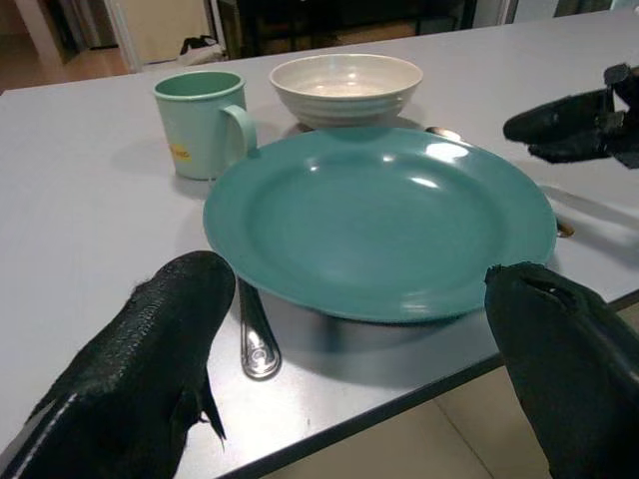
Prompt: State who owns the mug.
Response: The photo can't show that.

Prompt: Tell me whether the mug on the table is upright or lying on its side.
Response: The mug is standing upright.

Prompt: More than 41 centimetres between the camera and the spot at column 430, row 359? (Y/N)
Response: N

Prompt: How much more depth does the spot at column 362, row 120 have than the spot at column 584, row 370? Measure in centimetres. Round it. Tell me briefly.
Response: About 32 centimetres further away.

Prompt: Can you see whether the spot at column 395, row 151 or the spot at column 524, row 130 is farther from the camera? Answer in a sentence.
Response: The spot at column 395, row 151 is the more distant one.

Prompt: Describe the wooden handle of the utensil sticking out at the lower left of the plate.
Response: The handle is shiny metal, not wooden.

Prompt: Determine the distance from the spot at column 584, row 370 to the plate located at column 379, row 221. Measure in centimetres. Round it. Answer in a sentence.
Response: My estimate is 24 centimetres.

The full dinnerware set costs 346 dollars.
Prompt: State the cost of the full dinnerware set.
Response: The full dinnerware set costs 346 dollars.

